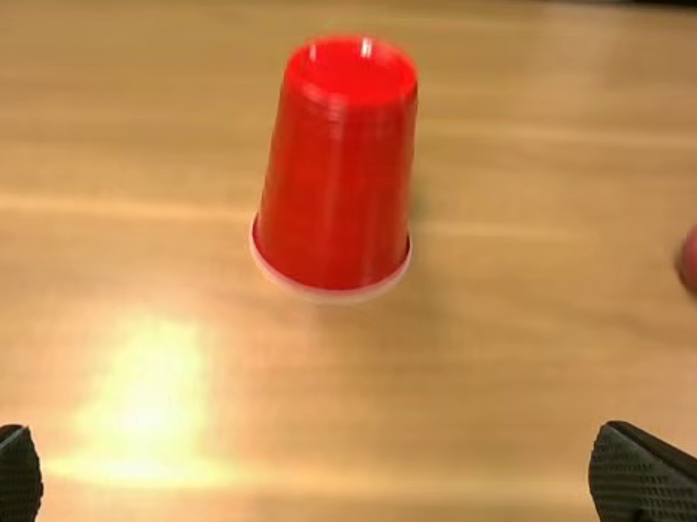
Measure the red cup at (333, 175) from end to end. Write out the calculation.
True span ≈ 13.3 cm
Edge pixels: (329, 294), (339, 37)
Apparent span = sqrt((339 - 329)^2 + (294 - 37)^2) = 257 px
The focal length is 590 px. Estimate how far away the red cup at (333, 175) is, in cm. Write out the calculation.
Depth = focal length * true span / apparent span = 590 * 13.3 / 257 = 30.5 cm
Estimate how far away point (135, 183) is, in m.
0.377
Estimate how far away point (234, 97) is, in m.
0.449
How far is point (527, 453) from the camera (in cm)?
26.9
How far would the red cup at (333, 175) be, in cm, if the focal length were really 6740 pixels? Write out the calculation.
Depth = focal length * true span / apparent span = 6740 * 13.3 / 257 = 348.8 cm
